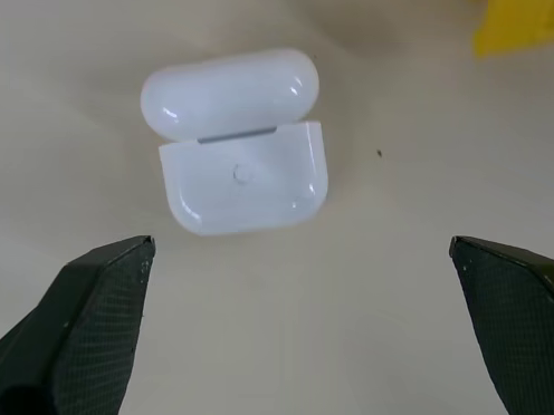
the white case @ 239,158 depth (from camera) (centimetres)	12.3
point 78,351 distance from lens (centimetres)	6.2
point 229,92-to-point 323,39 depth gap (centimetres)	2.2
point 527,288 depth from viewpoint (centimetres)	7.4
the white case @ 239,158 / point 512,385 distance (centimetres)	8.3
distance camera to point 512,385 (centimetres)	7.8
